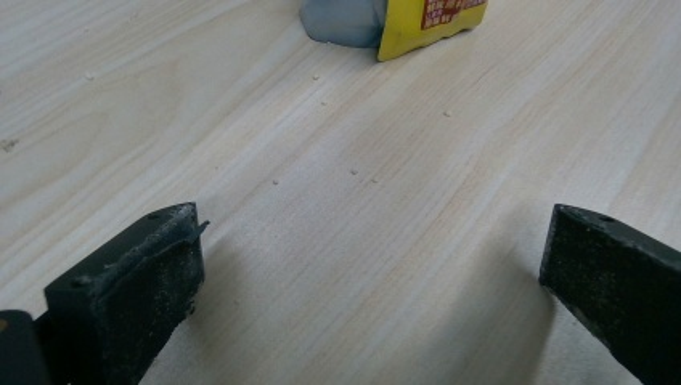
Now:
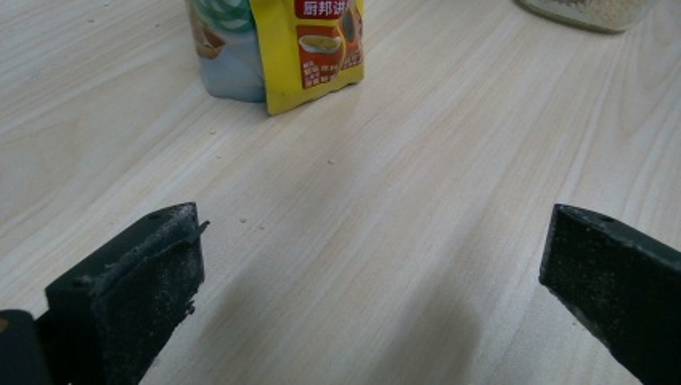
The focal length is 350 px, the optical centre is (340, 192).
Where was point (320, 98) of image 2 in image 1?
[430, 45]
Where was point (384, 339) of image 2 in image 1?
[519, 311]
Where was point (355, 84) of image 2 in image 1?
[470, 30]
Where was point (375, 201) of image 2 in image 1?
[499, 159]
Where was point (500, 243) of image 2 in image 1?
[652, 214]
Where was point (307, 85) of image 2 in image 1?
[426, 25]
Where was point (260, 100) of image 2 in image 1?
[367, 44]
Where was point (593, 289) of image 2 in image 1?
on the gripper
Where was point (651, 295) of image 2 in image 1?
on the gripper
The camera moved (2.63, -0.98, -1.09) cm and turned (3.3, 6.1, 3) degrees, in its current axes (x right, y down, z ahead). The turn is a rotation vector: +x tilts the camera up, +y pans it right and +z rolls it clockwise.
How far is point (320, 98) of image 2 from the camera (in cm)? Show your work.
Same point in image 1: (430, 45)
Lens distortion: small
With the camera's turn undone = (430, 45) rotated by (-3.3, -6.1, -3) degrees = (383, 67)
Shift in x = 383 - 320 = 63 px
Pixels from centre = 383 - 340 = 43 px
Depth = (focal length * move right - pixels from centre * move ahead) / shift = (350 * 2.63 - 43 * (-1.09)) / 63 = (920.5 - (-46.87)) / 63 = 967.37 / 63 = 15.4 cm
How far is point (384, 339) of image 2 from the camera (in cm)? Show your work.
Same point in image 1: (519, 311)
Lens distortion: small
With the camera's turn undone = (519, 311) rotated by (-3.3, -6.1, -3) degrees = (484, 319)
Shift in x = 484 - 384 = 100 px
Pixels from centre = 484 - 340 = 144 px
Depth = (focal length * move right - pixels from centre * move ahead) / shift = (350 * 2.63 - 144 * (-1.09)) / 100 = (920.5 - (-156.96)) / 100 = 1077.46 / 100 = 10.8 cm
